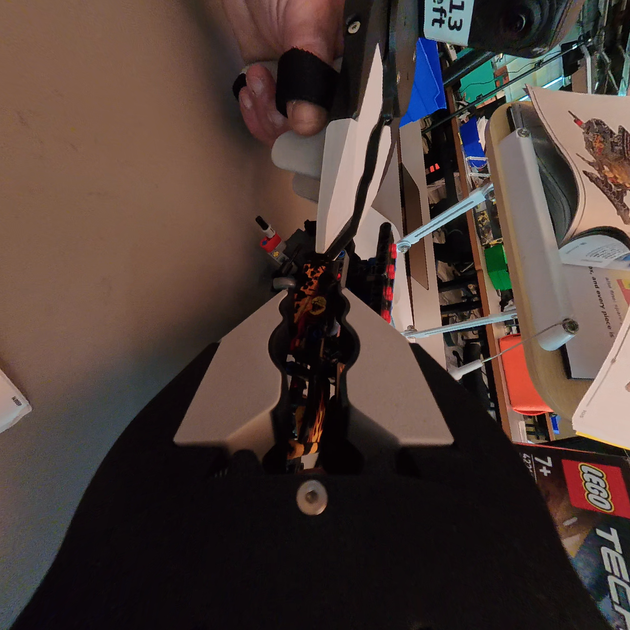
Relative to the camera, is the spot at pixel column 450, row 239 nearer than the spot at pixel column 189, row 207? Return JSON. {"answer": false}
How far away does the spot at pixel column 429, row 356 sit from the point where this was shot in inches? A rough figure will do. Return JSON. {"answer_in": 3}
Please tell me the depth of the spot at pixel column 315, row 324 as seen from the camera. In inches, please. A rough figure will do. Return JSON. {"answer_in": 6}
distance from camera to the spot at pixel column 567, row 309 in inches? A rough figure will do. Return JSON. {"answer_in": 8}
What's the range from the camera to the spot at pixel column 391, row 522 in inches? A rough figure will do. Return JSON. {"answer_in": 2}
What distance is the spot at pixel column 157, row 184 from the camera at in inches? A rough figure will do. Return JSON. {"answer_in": 6}
